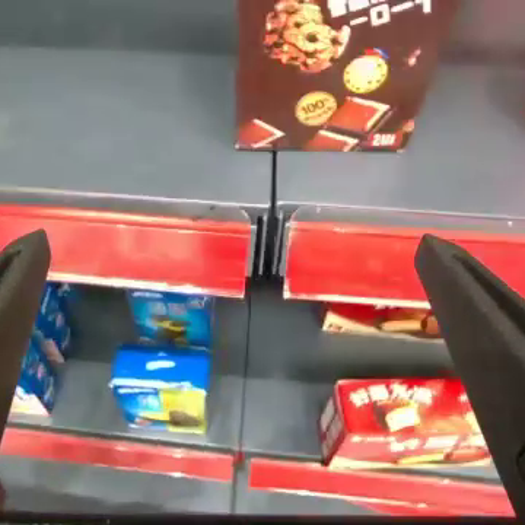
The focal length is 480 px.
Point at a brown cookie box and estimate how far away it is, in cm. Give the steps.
Location: (328, 73)
Endpoints: (236, 75), (432, 75)
Apparent span = 432 − 236 = 196 px
Actual span ≈ 8.8 cm
Depth = focal length × actual span / apparent span = 480 × 8.8 / 196 = 21.6 cm
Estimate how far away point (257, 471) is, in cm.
55.7
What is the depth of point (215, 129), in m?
0.272
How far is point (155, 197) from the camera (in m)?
0.242
